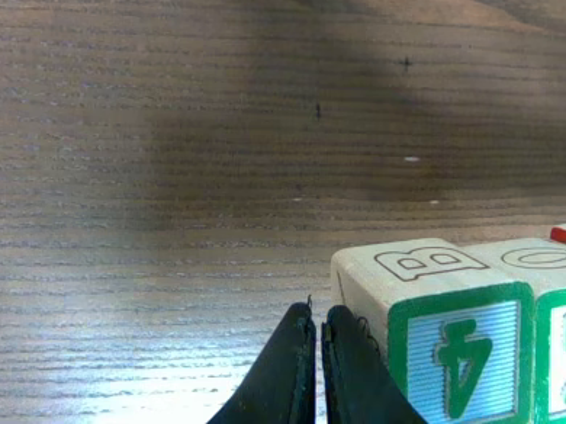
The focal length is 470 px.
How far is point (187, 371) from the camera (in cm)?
14.9
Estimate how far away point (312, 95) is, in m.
0.165
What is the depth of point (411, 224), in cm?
17.0
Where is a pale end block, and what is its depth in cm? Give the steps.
Pixel: (443, 308)
Edges: (369, 331), (533, 331)
Size in pixels = 533 − 369 = 164 px
True size ≈ 3.0 cm
Depth = focal length × true size / size in pixels = 470 × 3.0 / 164 = 8.6 cm
